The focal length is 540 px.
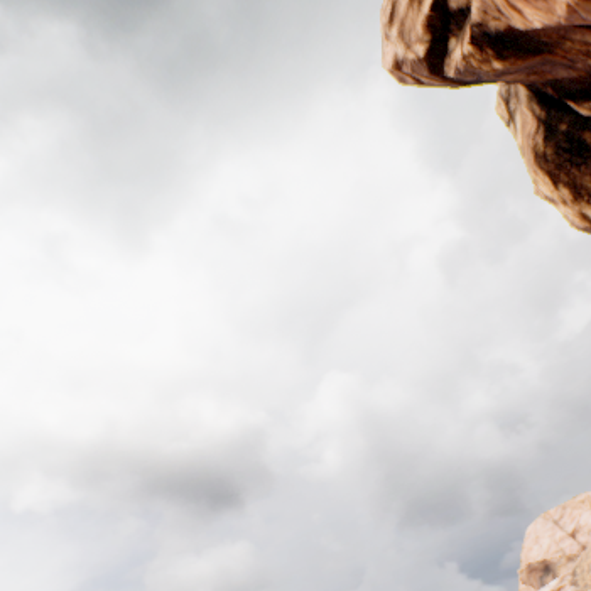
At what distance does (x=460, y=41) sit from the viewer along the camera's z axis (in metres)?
7.69

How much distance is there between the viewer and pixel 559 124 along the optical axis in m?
9.18

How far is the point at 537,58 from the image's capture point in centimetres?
677

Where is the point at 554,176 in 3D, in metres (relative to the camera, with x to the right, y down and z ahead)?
(4.31, -1.87, 9.27)

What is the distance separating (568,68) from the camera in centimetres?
667

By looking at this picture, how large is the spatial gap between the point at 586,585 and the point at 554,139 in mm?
72989

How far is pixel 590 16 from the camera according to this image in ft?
14.8

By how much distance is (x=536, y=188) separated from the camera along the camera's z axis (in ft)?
37.9

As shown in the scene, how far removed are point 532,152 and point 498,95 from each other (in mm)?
1862

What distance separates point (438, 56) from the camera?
327 inches

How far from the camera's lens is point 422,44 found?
847 centimetres

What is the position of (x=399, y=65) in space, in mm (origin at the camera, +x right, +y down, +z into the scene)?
(1682, -3571, 9257)

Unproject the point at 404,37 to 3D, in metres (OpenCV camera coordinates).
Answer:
(1.67, -3.78, 8.81)

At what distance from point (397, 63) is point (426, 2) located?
130 cm

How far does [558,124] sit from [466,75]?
2400mm

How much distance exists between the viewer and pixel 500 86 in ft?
35.6
